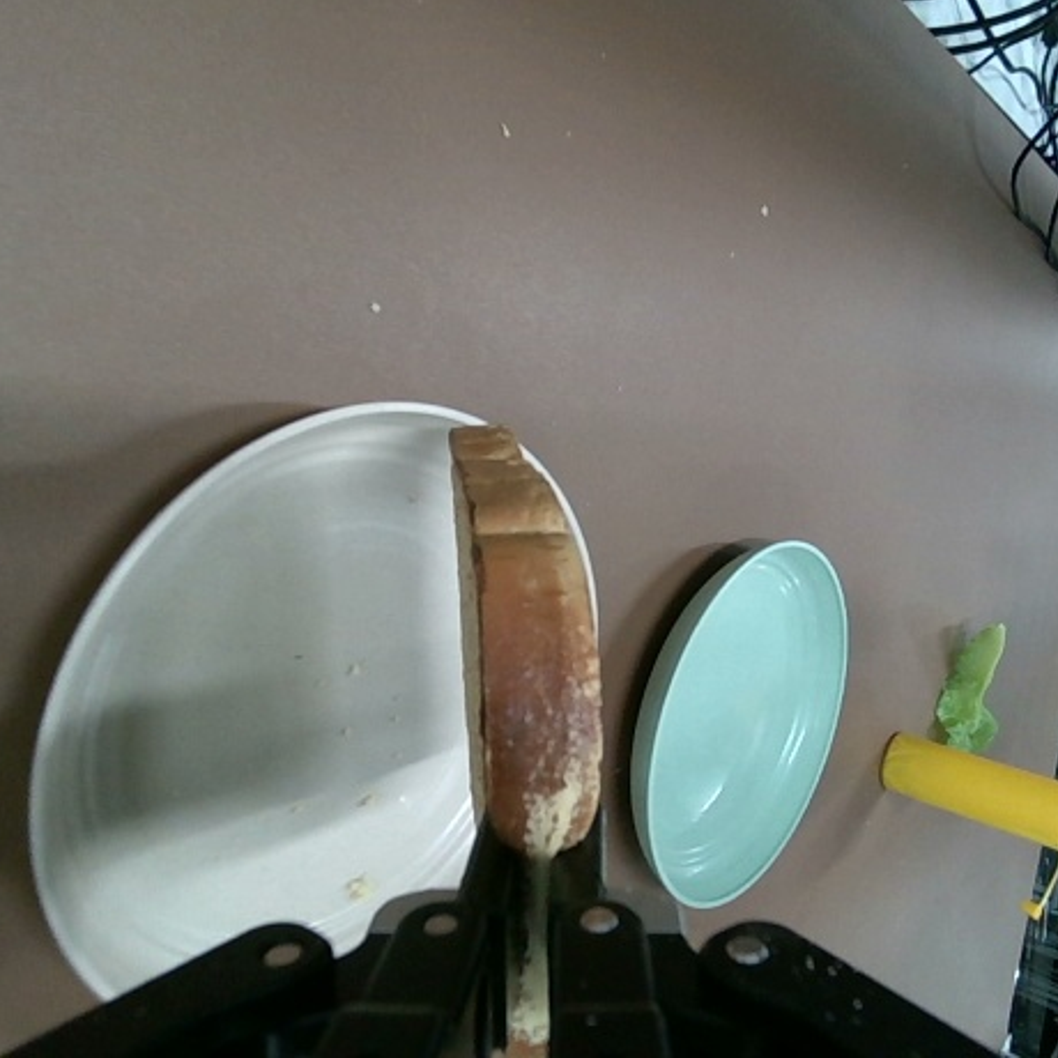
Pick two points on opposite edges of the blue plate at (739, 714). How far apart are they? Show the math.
Actual span ≈ 20.1 cm
Edge pixels: (689, 905), (785, 542)
Span in the image = sqrt((785 - 689)^2 + (905 - 542)^2) = 375 px
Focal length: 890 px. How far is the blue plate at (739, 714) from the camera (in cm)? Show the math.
Depth = focal length * actual span / span in the image = 890 * 20.1 / 375 = 47.7 cm
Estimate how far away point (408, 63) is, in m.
0.284
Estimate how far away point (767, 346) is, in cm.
48.2
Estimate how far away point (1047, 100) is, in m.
0.755
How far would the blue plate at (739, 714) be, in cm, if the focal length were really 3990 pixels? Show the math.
Depth = focal length * actual span / span in the image = 3990 * 20.1 / 375 = 213.9 cm
